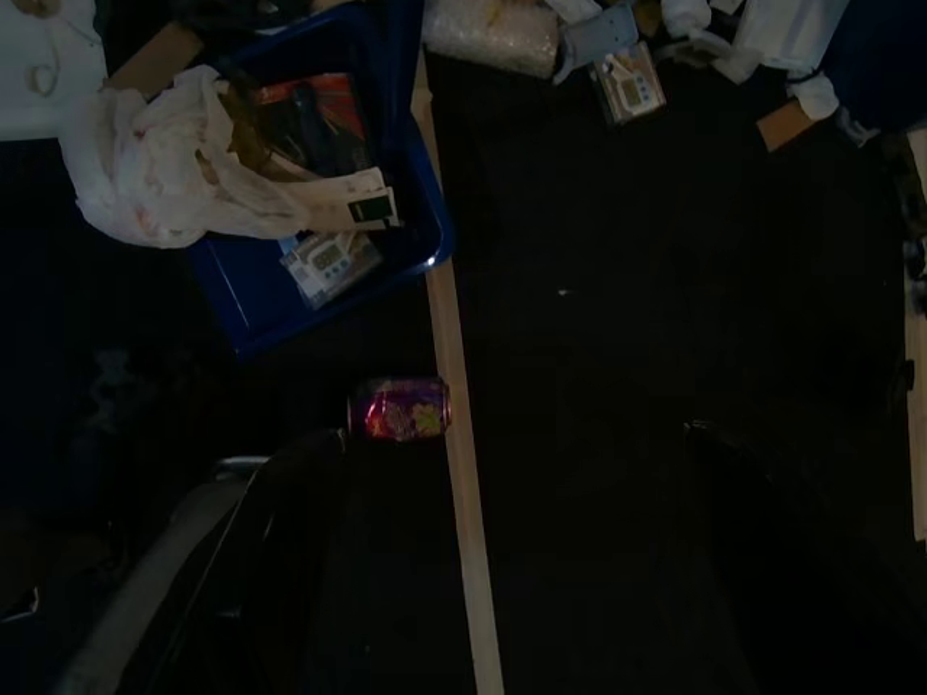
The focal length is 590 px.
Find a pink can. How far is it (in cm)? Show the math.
Location: (399, 409)
Opposite edges: (347, 411), (449, 409)
Apparent size = sqrt((449 - 347)^2 + (411 - 409)^2) = 102 px
Real size: about 9.3 cm
Depth = focal length * real size / apparent size = 590 * 9.3 / 102 = 53.8 cm
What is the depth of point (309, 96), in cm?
50.2
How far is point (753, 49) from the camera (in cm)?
57.1
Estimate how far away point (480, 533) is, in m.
0.59
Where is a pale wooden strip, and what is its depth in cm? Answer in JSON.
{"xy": [456, 477], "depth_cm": 57.8}
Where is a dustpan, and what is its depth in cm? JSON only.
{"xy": [246, 283], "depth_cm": 53.2}
